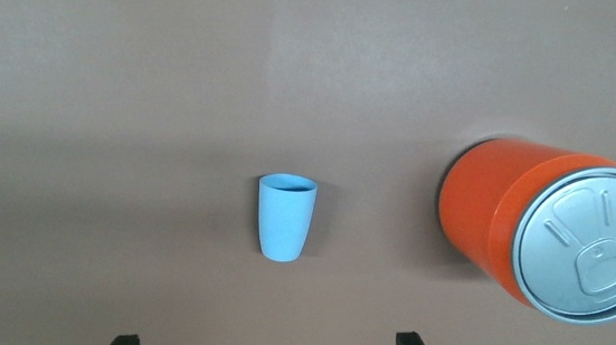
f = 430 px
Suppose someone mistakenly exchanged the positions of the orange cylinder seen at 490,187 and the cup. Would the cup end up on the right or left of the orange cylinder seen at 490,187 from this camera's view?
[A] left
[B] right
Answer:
[B] right
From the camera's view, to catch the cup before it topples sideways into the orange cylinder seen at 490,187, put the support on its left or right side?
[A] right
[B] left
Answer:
[A] right
